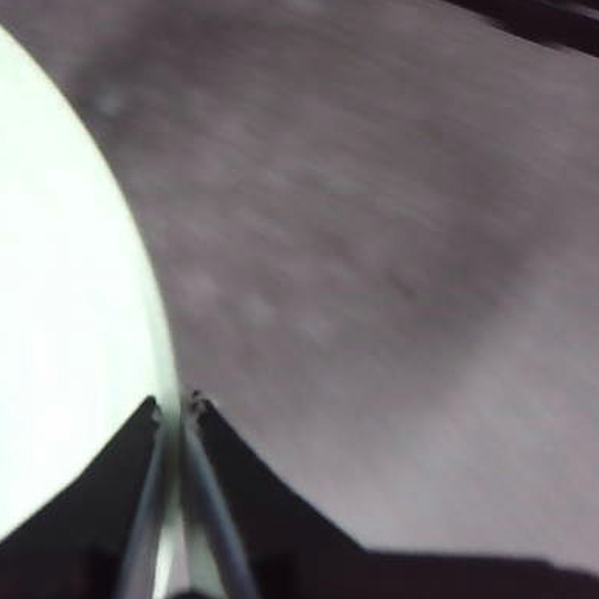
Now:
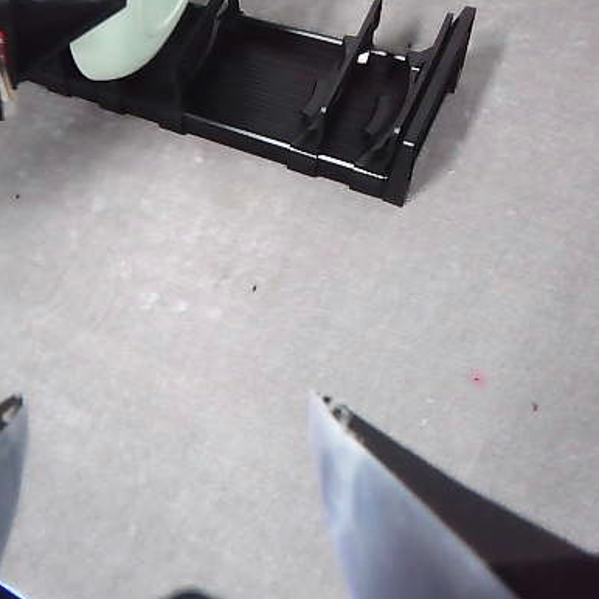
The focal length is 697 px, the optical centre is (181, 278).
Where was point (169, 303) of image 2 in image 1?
[247, 305]
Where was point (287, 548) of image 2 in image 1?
out of view
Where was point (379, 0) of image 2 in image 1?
out of view
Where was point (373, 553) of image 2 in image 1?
on the gripper
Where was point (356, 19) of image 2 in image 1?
out of view
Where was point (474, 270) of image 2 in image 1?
out of view
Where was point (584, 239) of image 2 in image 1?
out of view
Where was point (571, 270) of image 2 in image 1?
out of view
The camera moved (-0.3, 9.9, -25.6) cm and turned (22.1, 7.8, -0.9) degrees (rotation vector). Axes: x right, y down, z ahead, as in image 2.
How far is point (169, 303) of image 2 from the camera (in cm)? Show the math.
Match in image 1: (247, 305)
Lens distortion: small
Corrected for the turn = (247, 305) rotated by (-22.1, -7.8, 0.9) degrees = (150, 593)
Disparity in y = 593 − 303 = 290 px
Pixels from centre = 593 − 278 = 315 px
Depth = (focal length × move down − pixels from centre × move ahead) ÷ disparity = (697 × 9.9 − 315 × (-25.6)) ÷ 290 = (6900.3 − (-8064)) ÷ 290 = 14964.3 ÷ 290 = 51.6 cm
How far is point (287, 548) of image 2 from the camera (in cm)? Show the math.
Match in image 1: out of view, so can't triangulate
Depth ≈ 43.8 cm
